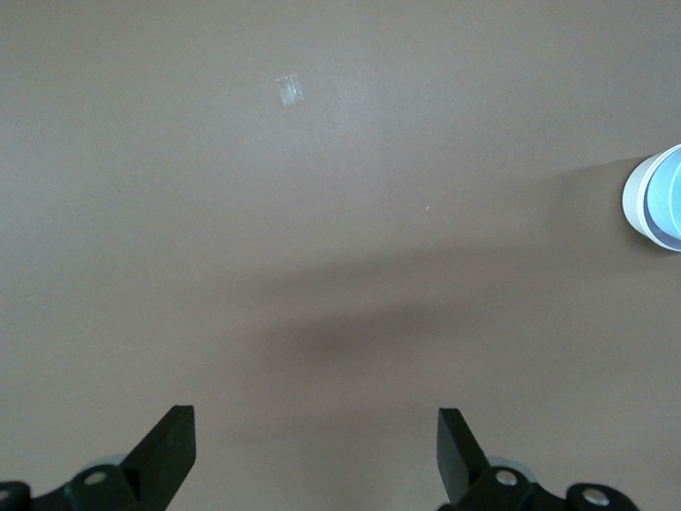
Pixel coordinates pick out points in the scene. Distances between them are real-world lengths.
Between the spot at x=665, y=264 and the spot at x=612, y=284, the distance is 6.6cm.
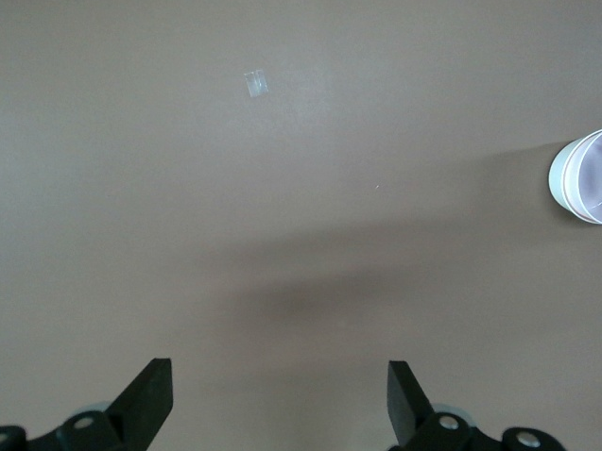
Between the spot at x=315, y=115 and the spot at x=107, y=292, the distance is 38.3cm.
